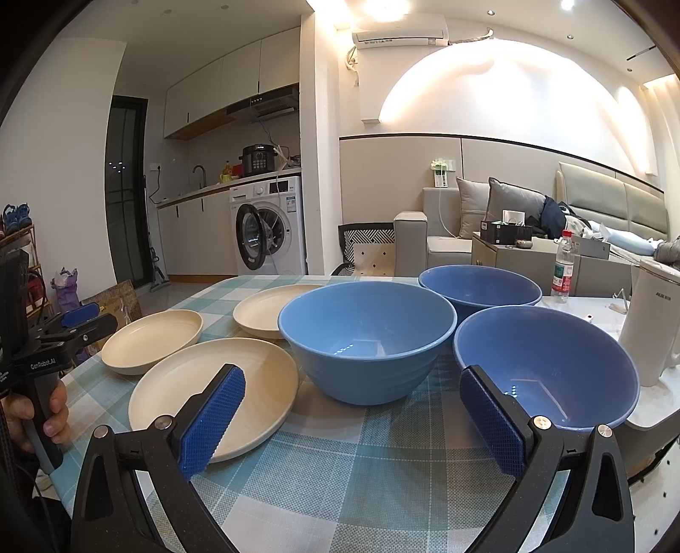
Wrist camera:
### If you stretched a string from the spot at pixel column 484, row 255 straight to the spot at pixel column 333, row 300, how long would it be in feet?
approximately 2.7 feet

### Determine the additional camera distance of the spot at pixel column 155, row 184 over the spot at pixel column 333, row 300. I need it in feet.
approximately 5.6 feet

### Which one is closer to the lens, the spot at pixel column 428, row 175 or the spot at pixel column 318, row 406, in this image?
the spot at pixel column 318, row 406

### What distance is the spot at pixel column 484, row 255 from the camera at in feet?
approximately 3.0 feet

### closer to camera: the spot at pixel column 416, row 261 or the spot at pixel column 158, row 290?
the spot at pixel column 416, row 261

### Distance, the spot at pixel column 158, row 290 to the spot at pixel column 428, row 175 in feet?
approximately 9.3 feet

